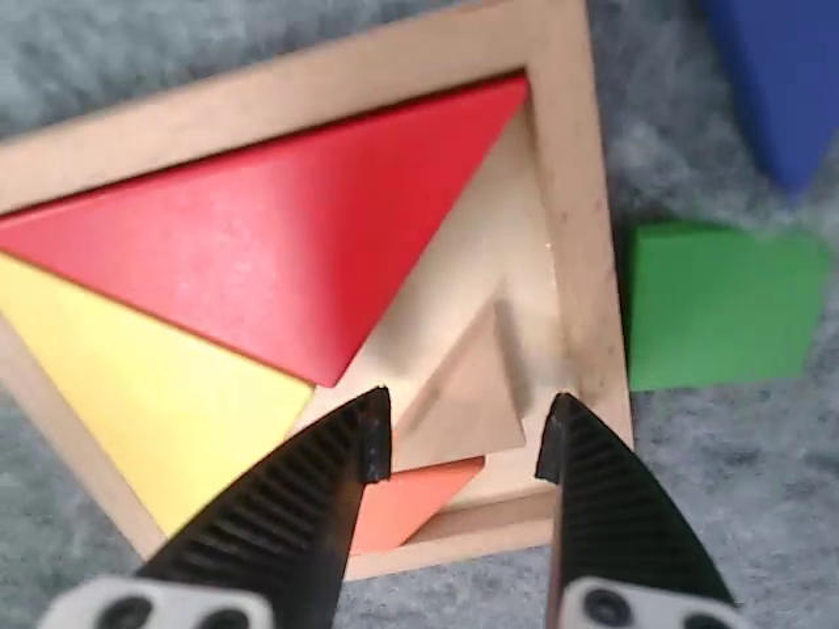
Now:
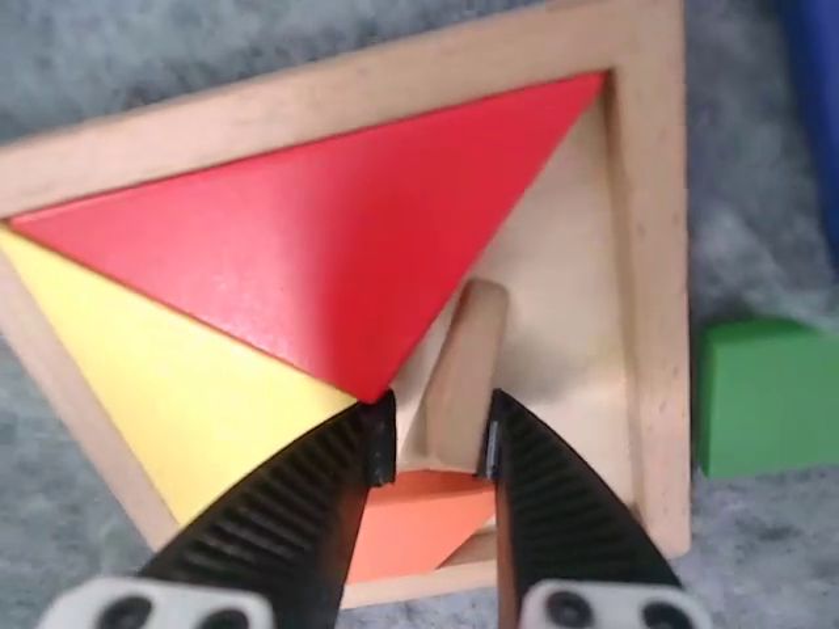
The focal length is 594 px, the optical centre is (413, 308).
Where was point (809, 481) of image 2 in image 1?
[768, 400]
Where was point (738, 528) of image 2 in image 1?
[706, 455]
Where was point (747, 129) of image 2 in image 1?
[645, 29]
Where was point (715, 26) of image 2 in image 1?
out of view
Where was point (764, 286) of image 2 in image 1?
[687, 196]
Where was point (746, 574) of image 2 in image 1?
[718, 502]
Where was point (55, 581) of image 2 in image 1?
[37, 558]
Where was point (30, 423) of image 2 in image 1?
out of view
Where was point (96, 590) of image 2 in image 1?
on the gripper
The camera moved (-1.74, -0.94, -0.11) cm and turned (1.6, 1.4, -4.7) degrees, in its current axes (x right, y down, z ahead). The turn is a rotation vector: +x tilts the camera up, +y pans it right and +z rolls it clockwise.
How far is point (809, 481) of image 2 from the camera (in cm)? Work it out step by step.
In image 1: (768, 400)
Lens distortion: small
Corrected for the turn = (768, 400) rotated by (-1.6, -1.4, 4.7) degrees = (741, 444)
Shift in x = 741 - 809 = -68 px
Pixels from centre = 741 - 413 = 328 px
Depth = (focal length · move right - pixels from centre · move ahead) / shift = (594 · (-1.74) - 328 · (-0.11)) / (-68) = (-1033.56 - (-36.08)) / (-68) = -997.48 / (-68) = 14.7 cm
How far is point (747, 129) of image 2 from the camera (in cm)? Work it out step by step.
In image 1: (645, 29)
Lens distortion: small
Corrected for the turn = (645, 29) rotated by (-1.6, -1.4, 4.7) degrees = (647, 70)
Shift in x = 647 - 747 = -100 px
Pixels from centre = 647 - 413 = 234 px
Depth = (focal length · move right - pixels from centre · move ahead) / shift = (594 · (-1.74) - 234 · (-0.11)) / (-100) = (-1033.56 - (-25.74)) / (-100) = -1007.82 / (-100) = 10.1 cm
